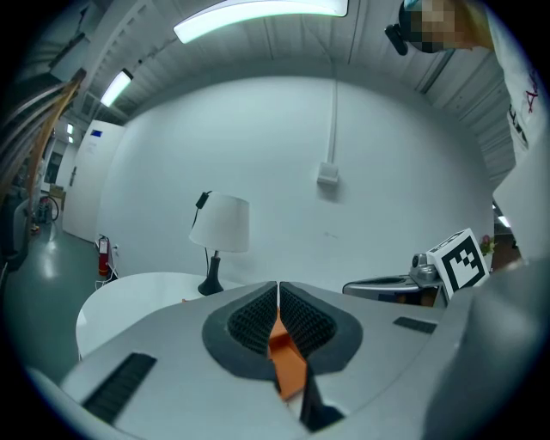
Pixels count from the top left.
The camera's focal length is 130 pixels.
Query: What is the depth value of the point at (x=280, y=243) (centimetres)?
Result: About 57.2 centimetres
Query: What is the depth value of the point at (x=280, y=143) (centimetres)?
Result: About 63.0 centimetres
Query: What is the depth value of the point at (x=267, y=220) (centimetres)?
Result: About 59.2 centimetres
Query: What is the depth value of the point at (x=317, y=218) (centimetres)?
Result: About 56.1 centimetres
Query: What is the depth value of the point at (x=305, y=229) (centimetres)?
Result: About 56.4 centimetres
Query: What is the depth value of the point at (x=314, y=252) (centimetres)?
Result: About 54.6 centimetres
